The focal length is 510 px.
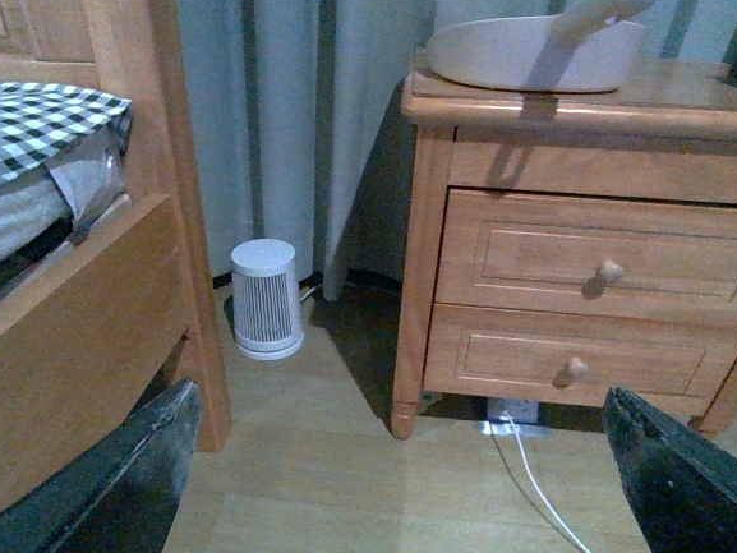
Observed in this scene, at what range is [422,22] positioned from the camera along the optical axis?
0.782 m

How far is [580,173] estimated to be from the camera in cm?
52.1

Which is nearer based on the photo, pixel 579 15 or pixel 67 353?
pixel 67 353

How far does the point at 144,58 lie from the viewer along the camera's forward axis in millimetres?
435

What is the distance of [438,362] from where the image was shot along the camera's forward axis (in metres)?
0.676

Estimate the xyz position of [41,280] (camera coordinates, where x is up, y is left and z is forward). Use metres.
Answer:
(-0.003, 0.220, 0.335)

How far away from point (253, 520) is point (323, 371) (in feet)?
0.985

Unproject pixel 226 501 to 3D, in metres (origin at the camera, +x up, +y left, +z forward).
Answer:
(-0.300, 0.189, 0.663)

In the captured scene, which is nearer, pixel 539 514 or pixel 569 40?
pixel 569 40

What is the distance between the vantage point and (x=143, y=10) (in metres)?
0.420

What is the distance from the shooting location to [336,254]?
0.937 meters

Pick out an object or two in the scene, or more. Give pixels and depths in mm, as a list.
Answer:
- small white ribbed appliance (263, 299): 871 mm

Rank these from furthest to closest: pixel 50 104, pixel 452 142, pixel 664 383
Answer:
pixel 664 383, pixel 452 142, pixel 50 104

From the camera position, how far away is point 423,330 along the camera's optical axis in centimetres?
64.0

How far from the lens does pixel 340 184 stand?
879 mm

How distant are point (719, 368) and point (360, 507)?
479 millimetres

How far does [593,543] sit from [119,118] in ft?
2.334

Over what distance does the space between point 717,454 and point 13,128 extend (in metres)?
0.431
